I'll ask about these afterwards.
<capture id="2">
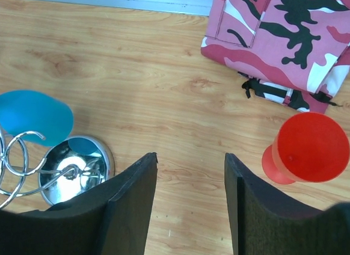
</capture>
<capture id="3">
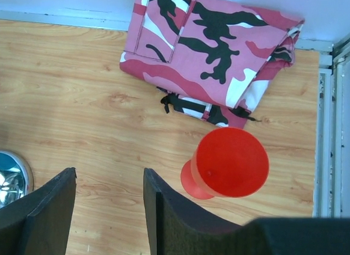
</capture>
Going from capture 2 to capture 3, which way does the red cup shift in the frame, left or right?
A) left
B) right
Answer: A)
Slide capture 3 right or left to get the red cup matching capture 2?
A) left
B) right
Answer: B)
